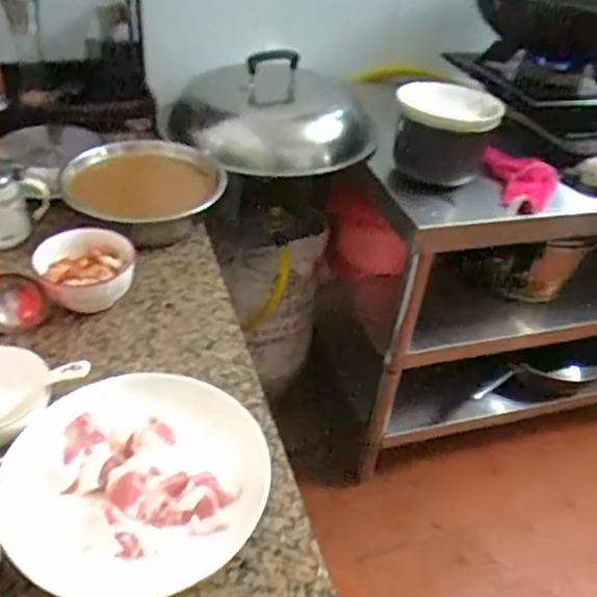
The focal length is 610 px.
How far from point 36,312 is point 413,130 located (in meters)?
0.76

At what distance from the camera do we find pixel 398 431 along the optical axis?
4.645ft

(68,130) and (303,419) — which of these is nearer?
(68,130)

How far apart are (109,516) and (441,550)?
1038 millimetres

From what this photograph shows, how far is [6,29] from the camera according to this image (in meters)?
1.10

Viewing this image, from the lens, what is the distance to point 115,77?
3.586 ft

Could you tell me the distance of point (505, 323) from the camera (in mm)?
1368

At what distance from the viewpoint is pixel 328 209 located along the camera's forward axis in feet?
3.89

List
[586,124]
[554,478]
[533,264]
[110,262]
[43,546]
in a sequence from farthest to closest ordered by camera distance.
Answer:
[554,478], [586,124], [533,264], [110,262], [43,546]

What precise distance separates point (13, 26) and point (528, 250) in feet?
3.37

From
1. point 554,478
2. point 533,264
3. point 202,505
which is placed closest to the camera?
point 202,505

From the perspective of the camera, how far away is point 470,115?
101.4 cm

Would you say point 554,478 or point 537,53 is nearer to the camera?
point 537,53

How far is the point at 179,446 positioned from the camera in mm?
586

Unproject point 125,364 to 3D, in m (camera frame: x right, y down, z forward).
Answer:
(-0.192, 0.073, 0.675)

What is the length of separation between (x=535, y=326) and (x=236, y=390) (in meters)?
0.95

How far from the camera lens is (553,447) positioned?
1.56m

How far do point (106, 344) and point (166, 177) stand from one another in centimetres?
34.6

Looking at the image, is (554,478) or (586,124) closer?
(586,124)

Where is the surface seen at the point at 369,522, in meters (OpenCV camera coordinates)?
(0.164, 0.515, 1.397)

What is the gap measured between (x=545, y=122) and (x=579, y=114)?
12.0 centimetres

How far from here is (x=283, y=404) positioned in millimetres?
1485

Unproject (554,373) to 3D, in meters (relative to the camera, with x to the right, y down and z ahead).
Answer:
(0.625, 0.184, 1.484)
